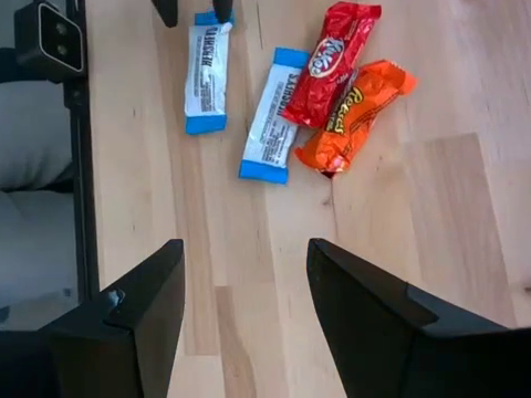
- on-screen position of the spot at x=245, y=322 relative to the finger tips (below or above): Below.
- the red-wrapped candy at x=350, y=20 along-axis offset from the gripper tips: 16.2 centimetres.
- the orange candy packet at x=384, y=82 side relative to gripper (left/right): Right.
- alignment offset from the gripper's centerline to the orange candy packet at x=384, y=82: Right 8.7 centimetres / up 4.5 centimetres.
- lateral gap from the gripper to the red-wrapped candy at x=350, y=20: Right 7.2 centimetres.
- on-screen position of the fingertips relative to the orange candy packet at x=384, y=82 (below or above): Below.
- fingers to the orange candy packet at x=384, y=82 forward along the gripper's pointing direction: 13.0 centimetres.
